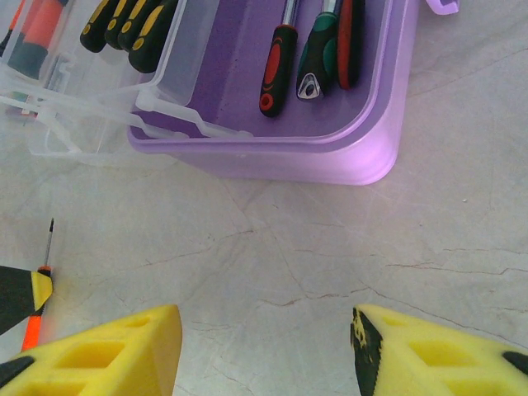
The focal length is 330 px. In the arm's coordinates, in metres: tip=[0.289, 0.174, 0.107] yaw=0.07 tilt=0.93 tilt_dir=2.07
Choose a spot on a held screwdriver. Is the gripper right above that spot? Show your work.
Held screwdriver: pixel (34, 326)
Going straight down, the gripper lands at: (353, 320)
Error right in the picture ≈ -0.302 m
Error up in the picture ≈ -0.005 m
Picture right, in the arm's axes = (cos(yaw), sin(yaw)) = (cos(0.07), sin(0.07)) = (0.998, 0.070)
Picture up, in the arm's axes = (-sin(yaw), cos(yaw)) = (-0.070, 0.998)
Move = error right × picture right + error up × picture up = -0.302 × (0.998, 0.070) + (-0.005) × (-0.070, 0.998) = (-0.301, -0.026) m
Goal = tip + move = (0.289, 0.174) + (-0.301, -0.026) = (-0.012, 0.148) m
Length of the move = √((-0.301)² + (-0.026)²) = 0.302 m
Lined up (within 0.02 m)? 0.302 ≥ 0.02, so no
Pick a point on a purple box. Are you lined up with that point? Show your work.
Purple box: pixel (271, 157)
Going straight down, the gripper lands at: (353, 320)
Error right in the picture ≈ -0.013 m
Error up in the picture ≈ 0.070 m
Picture right, in the arm's axes = (cos(yaw), sin(yaw)) = (cos(0.07), sin(0.07)) = (0.998, 0.070)
Picture up, in the arm's axes = (-sin(yaw), cos(yaw)) = (-0.070, 0.998)
Move = error right × picture right + error up × picture up = -0.013 × (0.998, 0.070) + 0.070 × (-0.070, 0.998) = (-0.018, 0.069) m
Goal = tip + move = (0.289, 0.174) + (-0.018, 0.069) = (0.271, 0.243) m
Length of the move = √((-0.018)² + 0.069²) = 0.071 m
Lined up (within 0.02 m)? 0.071 ≥ 0.02, so no
